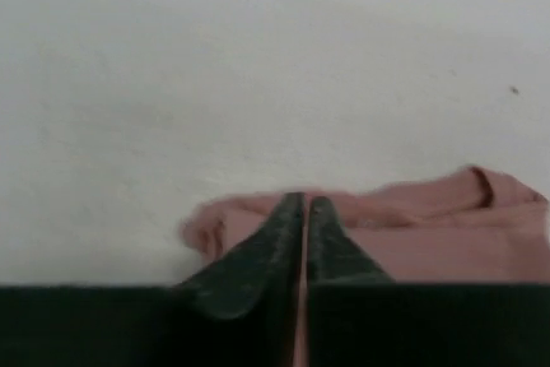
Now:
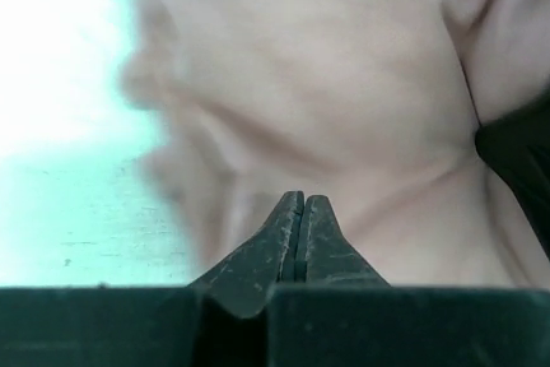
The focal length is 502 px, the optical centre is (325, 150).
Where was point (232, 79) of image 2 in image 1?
hidden
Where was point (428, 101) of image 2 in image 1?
hidden
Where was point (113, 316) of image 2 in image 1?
on the gripper
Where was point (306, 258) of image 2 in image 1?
on the gripper
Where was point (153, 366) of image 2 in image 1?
on the gripper
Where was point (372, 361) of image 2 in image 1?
on the gripper
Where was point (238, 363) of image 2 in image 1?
on the gripper
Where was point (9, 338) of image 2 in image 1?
on the gripper
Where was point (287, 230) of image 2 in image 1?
on the gripper
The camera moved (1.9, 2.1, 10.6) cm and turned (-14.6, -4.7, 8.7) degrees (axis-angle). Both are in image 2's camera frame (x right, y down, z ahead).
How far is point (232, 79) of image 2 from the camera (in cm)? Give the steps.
In image 1: hidden, so can't triangulate
Estimated depth: about 21.9 cm
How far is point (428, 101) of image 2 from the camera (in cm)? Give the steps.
In image 1: hidden, so can't triangulate
Estimated depth: about 23.2 cm
